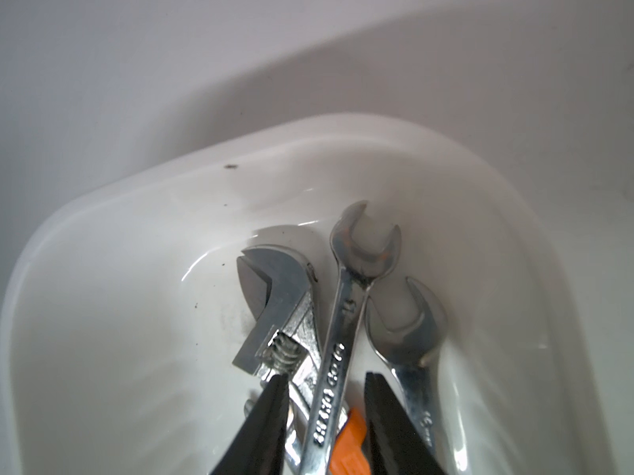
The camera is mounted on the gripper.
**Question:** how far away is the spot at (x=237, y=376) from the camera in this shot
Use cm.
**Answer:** approximately 13.7 centimetres

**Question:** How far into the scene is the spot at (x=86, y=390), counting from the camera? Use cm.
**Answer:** approximately 10.2 centimetres

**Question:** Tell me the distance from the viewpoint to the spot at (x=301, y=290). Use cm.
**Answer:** approximately 11.5 centimetres

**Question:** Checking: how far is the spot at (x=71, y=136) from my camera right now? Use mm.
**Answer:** approximately 170 millimetres

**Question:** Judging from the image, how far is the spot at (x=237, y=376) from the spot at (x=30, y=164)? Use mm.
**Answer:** approximately 191 millimetres

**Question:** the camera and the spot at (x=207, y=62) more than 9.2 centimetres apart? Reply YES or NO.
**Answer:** YES

